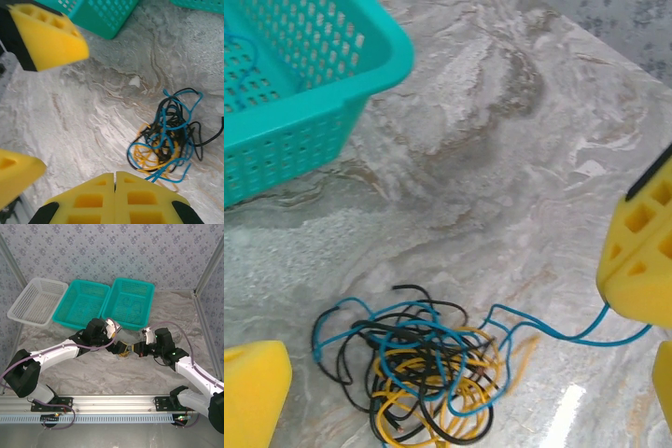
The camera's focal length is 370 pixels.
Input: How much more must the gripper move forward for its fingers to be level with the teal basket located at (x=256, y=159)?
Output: 127 millimeters.
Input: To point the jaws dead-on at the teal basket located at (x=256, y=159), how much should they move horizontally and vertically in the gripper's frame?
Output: 119 millimeters left, 18 millimeters up.
